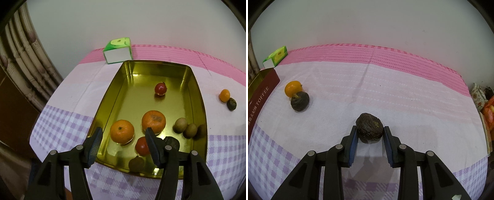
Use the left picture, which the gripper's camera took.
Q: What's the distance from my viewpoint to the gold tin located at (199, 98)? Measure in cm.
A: About 13.0 cm
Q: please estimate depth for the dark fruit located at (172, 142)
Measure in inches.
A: About 4.8 in
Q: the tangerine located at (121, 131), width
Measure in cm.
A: About 4.0 cm
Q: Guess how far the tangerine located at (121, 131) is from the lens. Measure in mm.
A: About 141 mm
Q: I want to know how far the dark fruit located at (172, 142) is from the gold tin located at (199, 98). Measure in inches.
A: About 3.7 in
